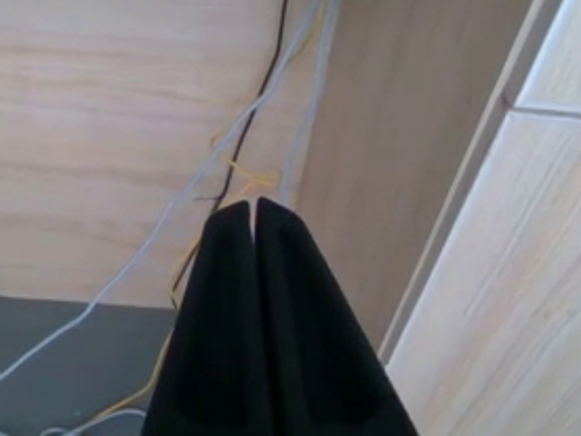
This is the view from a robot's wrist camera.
### How far off is the spot at pixel (563, 194) from whoever took this picture, in centimetres? A rough figure will do.
46

### What's the z-distance of the spot at pixel (177, 188) from the camera, in centimetres? A rough figure will do.
107

### From the camera, how far is the spot at pixel (491, 104), in centimetres? A rough figure will do.
44

### I'm checking: the spot at pixel (55, 321) further than 90 cm from the camera? Answer yes or no.
yes

### What distance separates the spot at pixel (108, 81) from the spot at pixel (491, 104), in centimetres? A rough figure will do.
63

### Going by depth from the camera, is the spot at pixel (142, 76) the nearer one relative to the spot at pixel (419, 386)? Answer yes or no.
no

### Depth to the spot at pixel (108, 81), please. Report lengths in centimetres. A rough figure will do.
94

### From the spot at pixel (55, 321), how far is the spot at pixel (177, 188), in centimetres? A rough figure will do.
36

